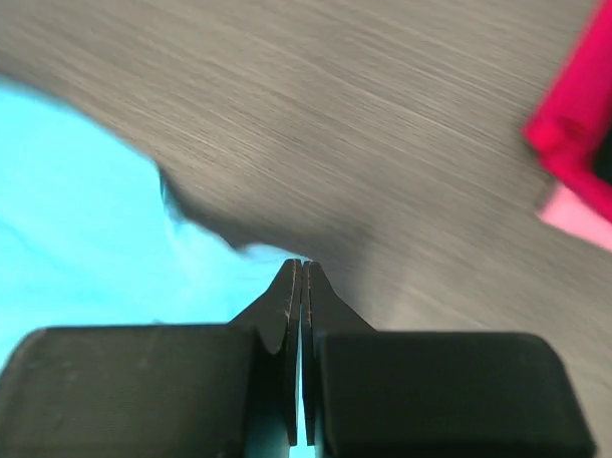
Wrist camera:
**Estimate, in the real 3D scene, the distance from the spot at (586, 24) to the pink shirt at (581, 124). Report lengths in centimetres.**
About 9.4 cm.

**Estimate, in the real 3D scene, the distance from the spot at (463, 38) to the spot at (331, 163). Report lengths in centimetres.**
About 14.1 cm.

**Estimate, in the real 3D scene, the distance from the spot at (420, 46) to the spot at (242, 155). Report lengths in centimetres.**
About 16.9 cm.

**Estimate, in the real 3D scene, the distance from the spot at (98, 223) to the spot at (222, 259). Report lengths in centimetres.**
About 11.6 cm.

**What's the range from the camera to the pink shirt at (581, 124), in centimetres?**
25.7 cm.

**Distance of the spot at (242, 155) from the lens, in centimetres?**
Approximately 33.1 cm.

